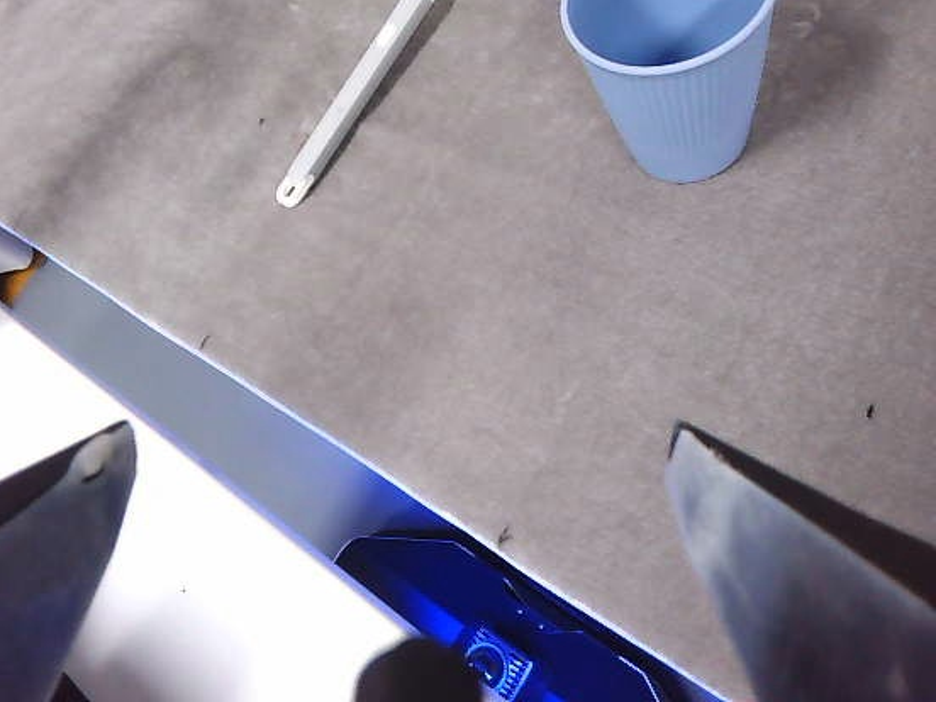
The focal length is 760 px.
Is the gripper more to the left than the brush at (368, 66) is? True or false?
False
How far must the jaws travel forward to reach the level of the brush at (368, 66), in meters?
Estimated 0.397 m.
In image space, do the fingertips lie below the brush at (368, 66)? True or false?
True.
